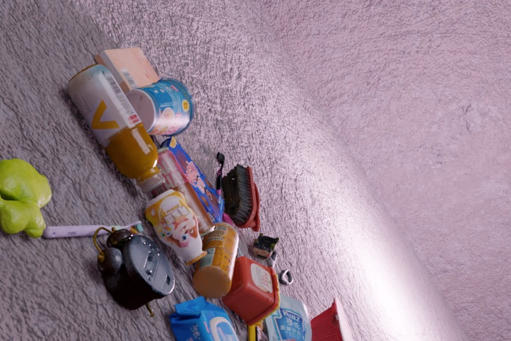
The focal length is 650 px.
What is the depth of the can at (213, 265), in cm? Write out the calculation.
Edge pixels: (223, 222), (208, 298)
True size ≈ 12.2 cm
Size in pixels = √((223 − 208)² + (298 − 222)²) = 77 px
Depth = focal length × true size / size in pixels = 650 × 12.2 / 77 = 103.0 cm
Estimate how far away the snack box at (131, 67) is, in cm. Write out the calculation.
Edge pixels: (94, 57), (159, 78)
True size ≈ 11.9 cm
Size in pixels = √((159 − 94)² + (78 − 57)²) = 68 px
Depth = focal length × true size / size in pixels = 650 × 11.9 / 68 = 113.8 cm
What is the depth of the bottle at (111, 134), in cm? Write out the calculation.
Edge pixels: (80, 70), (155, 187)
True size ≈ 19.7 cm
Size in pixels = √((155 − 80)² + (187 − 70)²) = 139 px
Depth = focal length × true size / size in pixels = 650 × 19.7 / 139 = 92.1 cm
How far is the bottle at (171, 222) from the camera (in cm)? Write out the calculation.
Edge pixels: (158, 195), (198, 260)
True size ≈ 11.1 cm
Size in pixels = √((198 − 158)² + (260 − 195)²) = 76 px
Depth = focal length × true size / size in pixels = 650 × 11.1 / 76 = 94.9 cm
